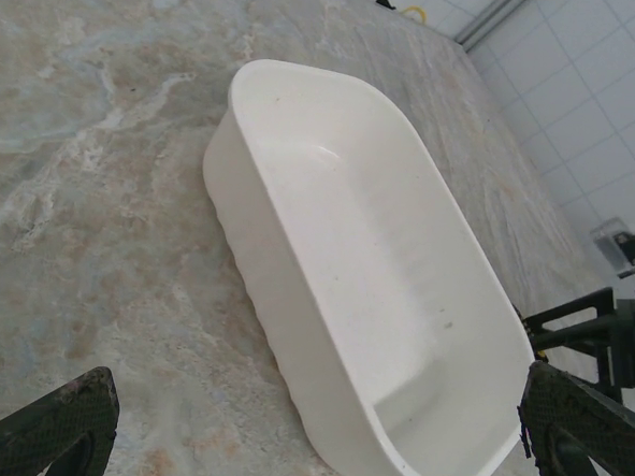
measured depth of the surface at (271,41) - 377 mm
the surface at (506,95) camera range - 799 mm
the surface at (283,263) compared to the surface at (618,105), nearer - the surface at (283,263)
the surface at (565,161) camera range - 736 mm
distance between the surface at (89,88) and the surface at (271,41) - 189 mm
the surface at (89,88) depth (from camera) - 238 mm
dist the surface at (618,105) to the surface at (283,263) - 731 mm
